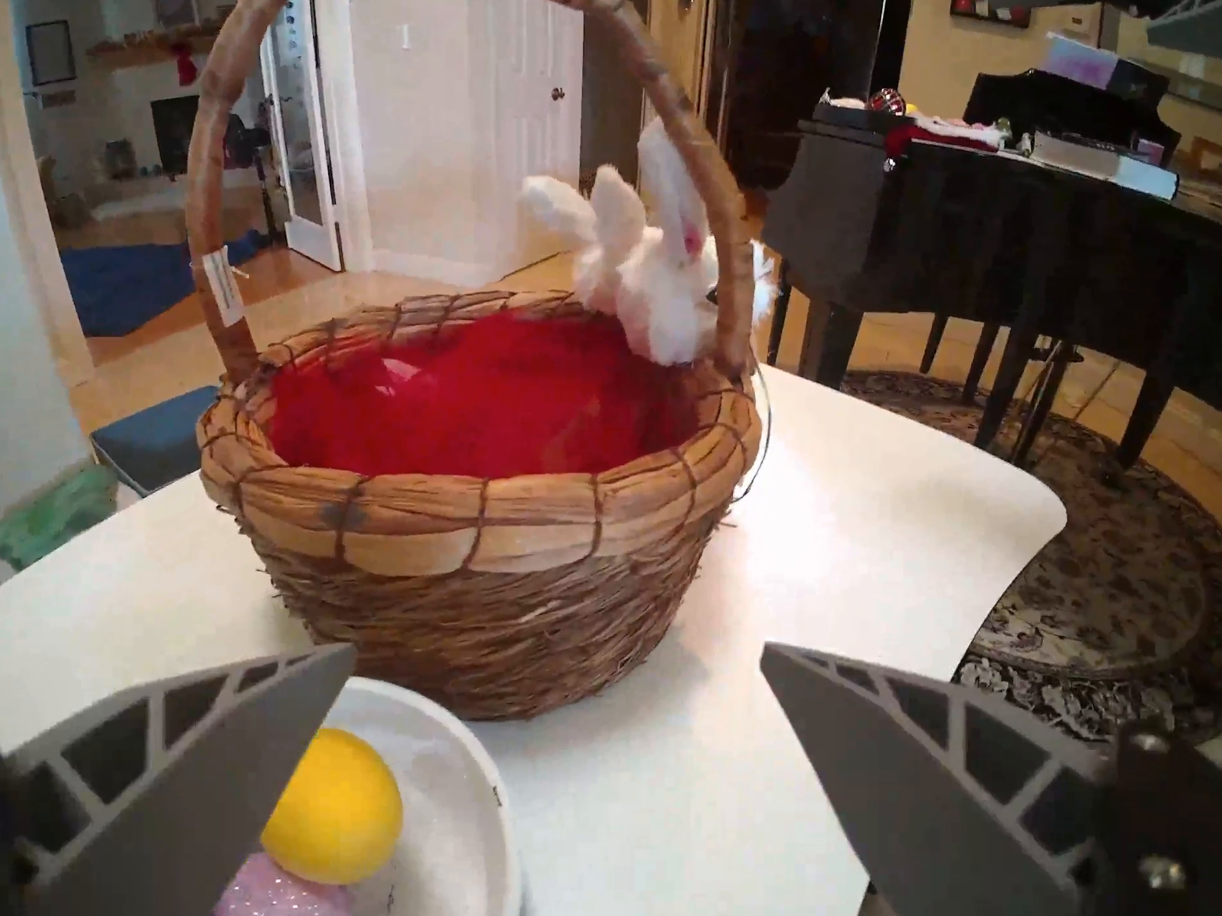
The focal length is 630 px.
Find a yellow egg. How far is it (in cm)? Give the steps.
Location: (335, 825)
Endpoints: (307, 879), (375, 752)
Span in the image = √((375 − 307)² + (879 − 752)²) = 144 px
Actual span ≈ 3.7 cm
Depth = focal length × actual span / span in the image = 630 × 3.7 / 144 = 16.2 cm
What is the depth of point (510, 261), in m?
3.458
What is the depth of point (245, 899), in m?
0.157
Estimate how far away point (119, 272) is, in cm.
354.7
